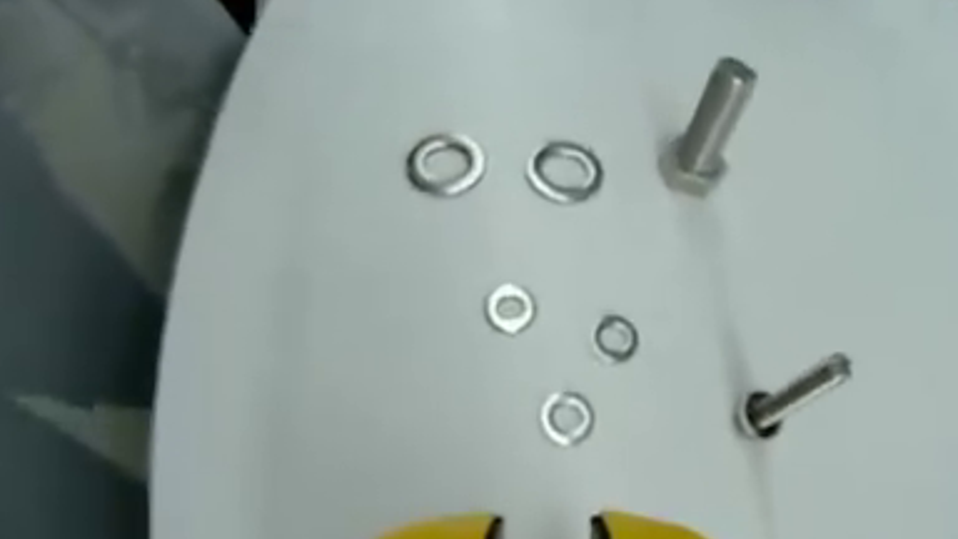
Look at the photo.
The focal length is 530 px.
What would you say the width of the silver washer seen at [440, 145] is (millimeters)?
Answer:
35 millimeters
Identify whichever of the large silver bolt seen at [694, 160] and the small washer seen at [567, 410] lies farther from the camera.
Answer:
The large silver bolt
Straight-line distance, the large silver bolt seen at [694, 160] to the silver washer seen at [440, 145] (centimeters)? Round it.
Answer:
12 centimeters
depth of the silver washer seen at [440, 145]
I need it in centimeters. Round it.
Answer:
24 centimeters
